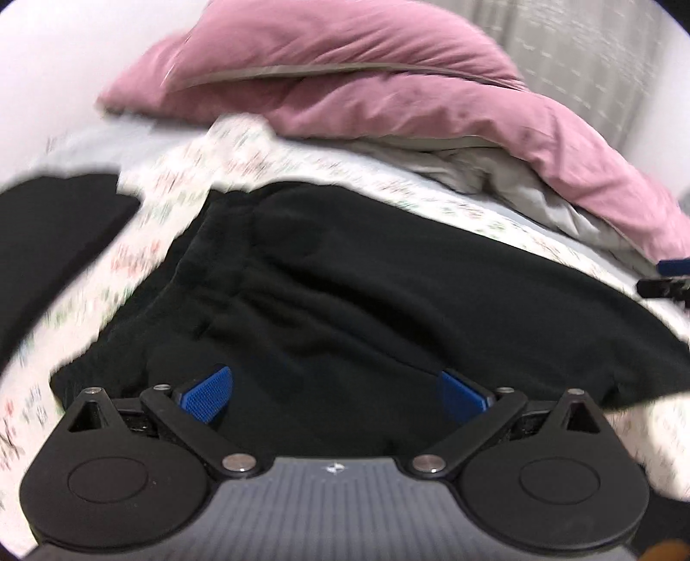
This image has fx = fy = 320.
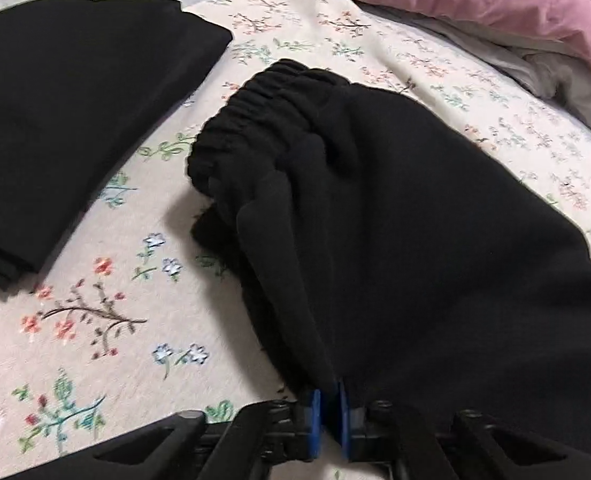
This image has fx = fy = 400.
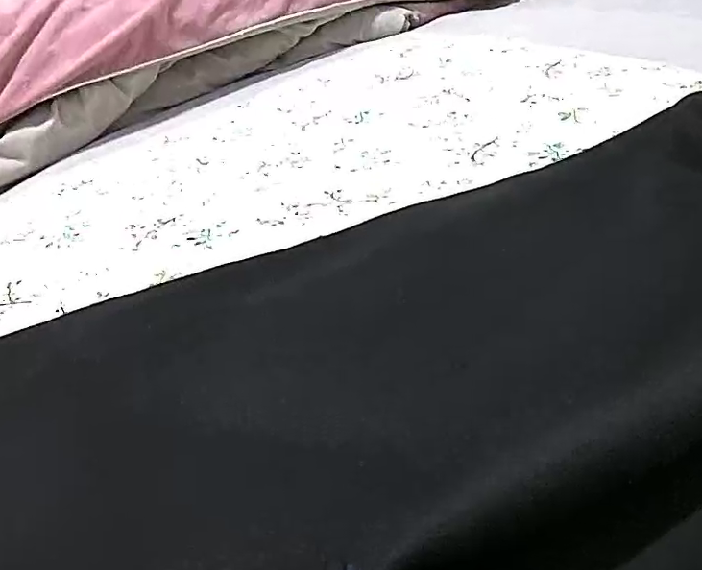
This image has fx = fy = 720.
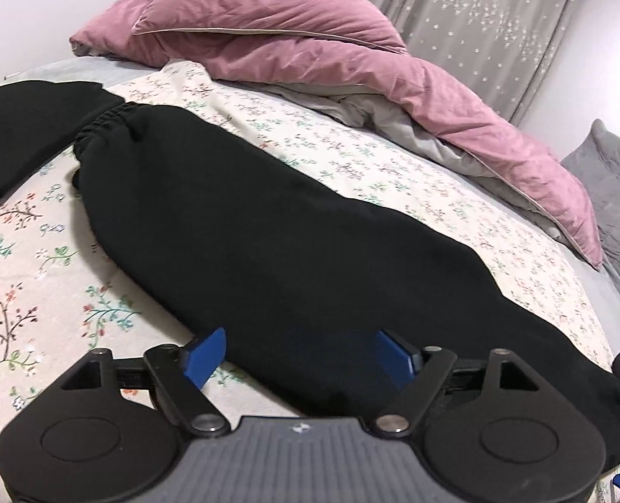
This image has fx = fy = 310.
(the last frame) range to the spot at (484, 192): 726 mm
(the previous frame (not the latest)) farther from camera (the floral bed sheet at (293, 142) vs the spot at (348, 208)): The floral bed sheet at (293, 142)
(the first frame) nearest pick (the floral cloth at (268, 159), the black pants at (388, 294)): The black pants
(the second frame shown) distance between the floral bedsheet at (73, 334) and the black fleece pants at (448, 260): 167 mm
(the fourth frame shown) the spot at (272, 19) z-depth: 523 mm
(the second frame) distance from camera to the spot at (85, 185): 175 mm
